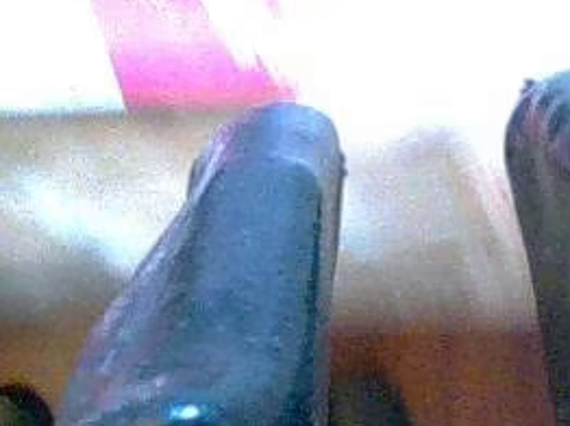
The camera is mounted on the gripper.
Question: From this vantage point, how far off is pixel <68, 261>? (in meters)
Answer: 0.312 m

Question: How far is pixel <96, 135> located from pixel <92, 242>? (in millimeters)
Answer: 43 mm

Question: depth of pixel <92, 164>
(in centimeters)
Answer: 28.4 cm

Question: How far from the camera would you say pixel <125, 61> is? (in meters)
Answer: 0.265 m

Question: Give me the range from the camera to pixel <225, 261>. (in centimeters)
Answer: 6.4 cm

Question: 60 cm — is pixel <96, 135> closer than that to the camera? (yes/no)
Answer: yes

